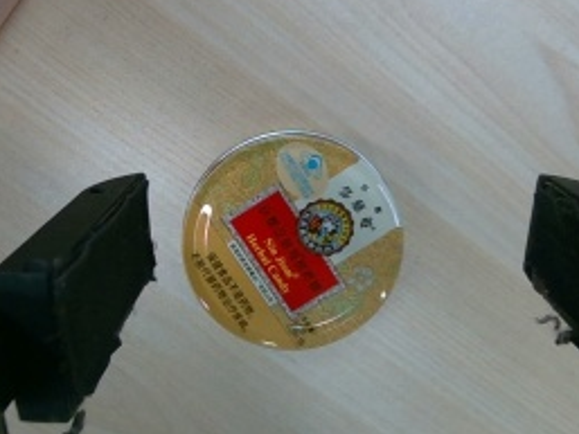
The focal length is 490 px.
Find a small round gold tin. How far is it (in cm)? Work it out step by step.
Position in the image: (294, 239)
Endpoints: (186, 230), (400, 248)
Apparent size = √((400 - 186)² + (248 - 230)²) = 215 px
Physical size ≈ 6.7 cm
Depth = focal length · physical size / apparent size = 490 · 6.7 / 215 = 15.3 cm
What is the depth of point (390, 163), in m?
0.175
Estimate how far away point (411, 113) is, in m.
0.173
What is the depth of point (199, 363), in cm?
18.2
